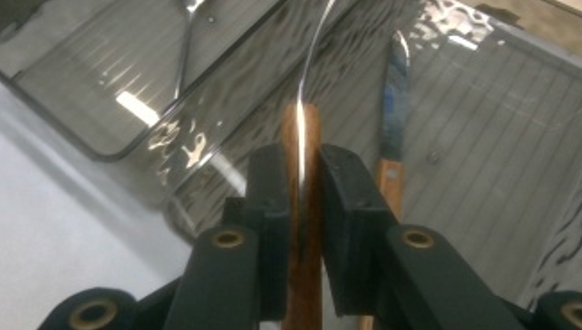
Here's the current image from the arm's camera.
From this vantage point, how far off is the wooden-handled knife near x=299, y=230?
3.3 in

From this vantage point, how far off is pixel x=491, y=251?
8.7 in

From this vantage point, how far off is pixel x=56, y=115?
9.5 in

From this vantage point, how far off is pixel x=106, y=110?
9.6 in

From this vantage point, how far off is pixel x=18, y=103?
9.7 in

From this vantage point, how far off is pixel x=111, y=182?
8.9 in

